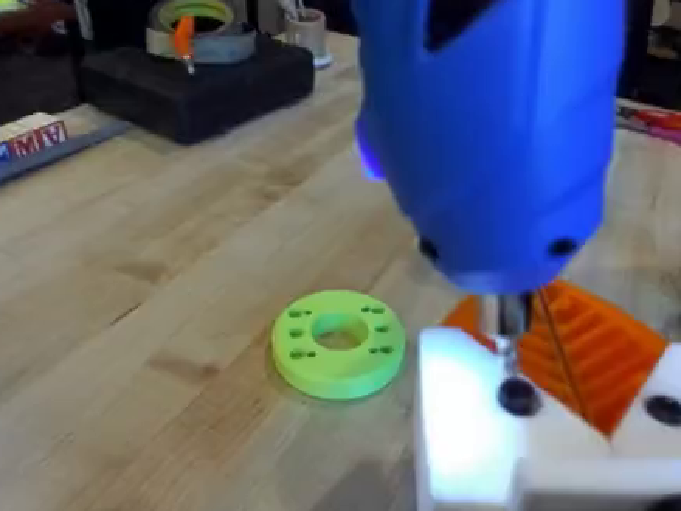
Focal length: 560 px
please estimate depth for pixel <557, 210>
(in cm) Round it. Spell it out.

Nine centimetres

How much farther away does pixel <376, 295> sit than pixel <165, 486>, in cm? Round it. Spell it out.

Thirteen centimetres

For this photo, is pixel <24, 84> or pixel <224, 121> closer to the camera?

Pixel <224, 121>

At what distance from the camera does pixel <13, 101> appear, in cm? Round it. Spell it out.

Two hundred sixty-seven centimetres

